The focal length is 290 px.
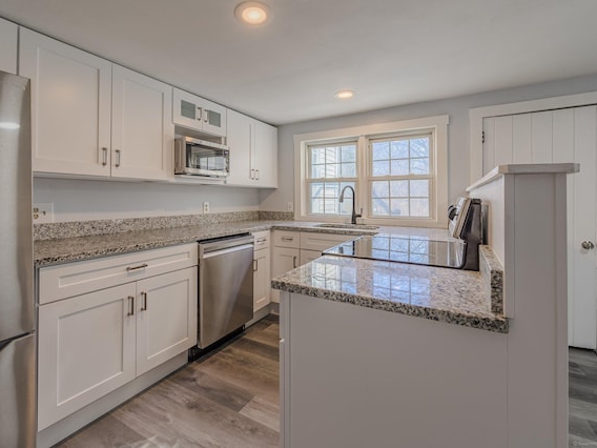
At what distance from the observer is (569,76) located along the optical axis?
226 centimetres

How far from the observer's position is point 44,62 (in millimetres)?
1545

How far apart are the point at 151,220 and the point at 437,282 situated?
2.28m

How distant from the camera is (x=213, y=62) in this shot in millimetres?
1955

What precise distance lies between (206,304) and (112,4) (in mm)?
1863

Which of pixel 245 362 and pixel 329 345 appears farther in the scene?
pixel 245 362

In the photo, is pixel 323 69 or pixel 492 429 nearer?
pixel 492 429

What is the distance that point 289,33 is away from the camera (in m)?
1.62

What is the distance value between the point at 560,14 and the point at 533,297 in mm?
1711

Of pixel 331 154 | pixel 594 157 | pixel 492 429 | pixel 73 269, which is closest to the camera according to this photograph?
pixel 492 429

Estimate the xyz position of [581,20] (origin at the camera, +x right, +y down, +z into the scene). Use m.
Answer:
(1.53, -1.10, 1.58)

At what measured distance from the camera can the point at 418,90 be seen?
252 cm

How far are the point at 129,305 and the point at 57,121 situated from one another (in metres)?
1.13

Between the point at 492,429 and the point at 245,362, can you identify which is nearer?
the point at 492,429

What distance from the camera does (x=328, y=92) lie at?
2.51 meters

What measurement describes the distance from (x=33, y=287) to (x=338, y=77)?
7.38 feet

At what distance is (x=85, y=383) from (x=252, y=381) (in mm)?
936

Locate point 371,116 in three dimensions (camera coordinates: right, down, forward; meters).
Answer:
(0.77, -1.14, 3.06)

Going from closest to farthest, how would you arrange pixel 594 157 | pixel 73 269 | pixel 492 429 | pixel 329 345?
1. pixel 492 429
2. pixel 329 345
3. pixel 73 269
4. pixel 594 157

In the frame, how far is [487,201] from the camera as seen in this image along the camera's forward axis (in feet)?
4.09

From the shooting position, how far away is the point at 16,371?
1112 mm

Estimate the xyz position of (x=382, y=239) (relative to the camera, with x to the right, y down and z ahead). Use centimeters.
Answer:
(59, 11, 202)

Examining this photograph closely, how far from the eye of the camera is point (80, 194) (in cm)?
198
